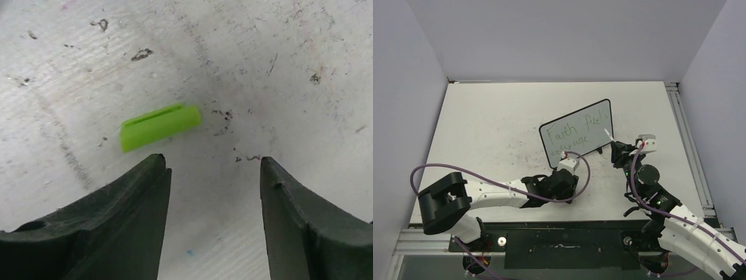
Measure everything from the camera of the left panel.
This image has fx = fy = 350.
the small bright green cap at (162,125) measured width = 0.015 metres
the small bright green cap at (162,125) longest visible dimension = 0.043 metres
